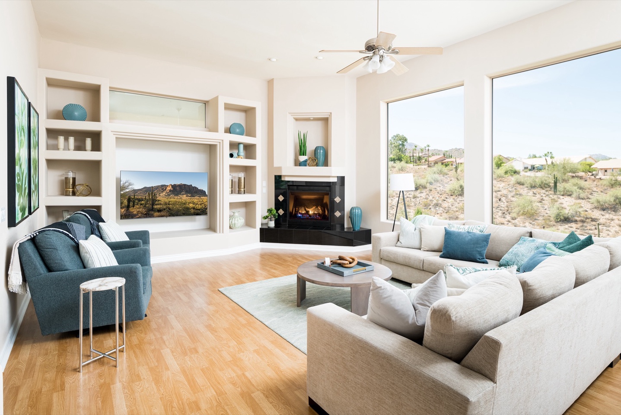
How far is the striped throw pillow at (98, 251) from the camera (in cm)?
285.4
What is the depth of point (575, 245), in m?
2.812
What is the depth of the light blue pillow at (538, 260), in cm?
263.9
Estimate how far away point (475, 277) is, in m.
1.852
